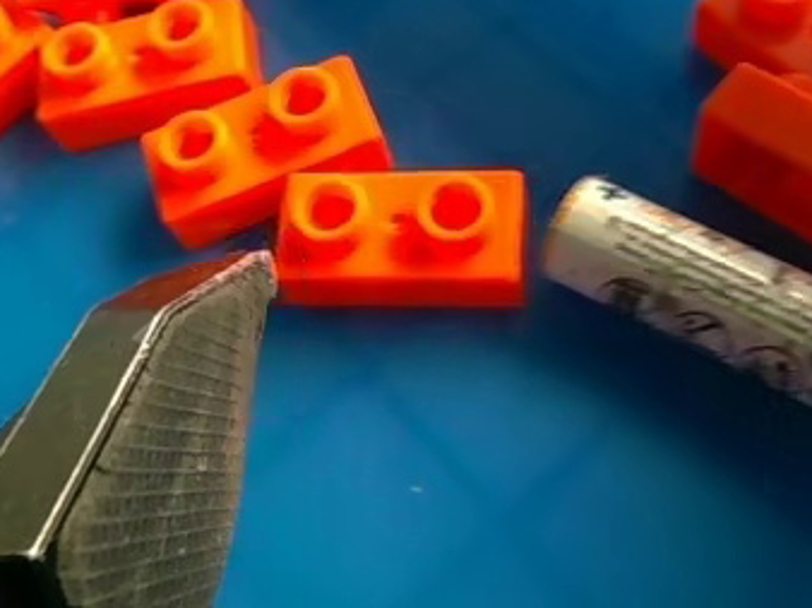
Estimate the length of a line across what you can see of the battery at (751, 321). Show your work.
Physical span ≈ 1.4 cm
Endpoints: (731, 364), (780, 262)
Span in the image = √((780 - 731)² + (364 - 262)²) = 113 px
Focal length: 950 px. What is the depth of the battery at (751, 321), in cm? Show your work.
Depth = focal length × physical span / span in the image = 950 × 1.4 / 113 = 11.8 cm
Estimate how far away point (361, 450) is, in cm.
12.0
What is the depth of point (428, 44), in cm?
15.0
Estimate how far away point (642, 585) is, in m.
0.110
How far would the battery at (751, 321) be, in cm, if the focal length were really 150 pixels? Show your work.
Depth = focal length × physical span / span in the image = 150 × 1.4 / 113 = 1.9 cm
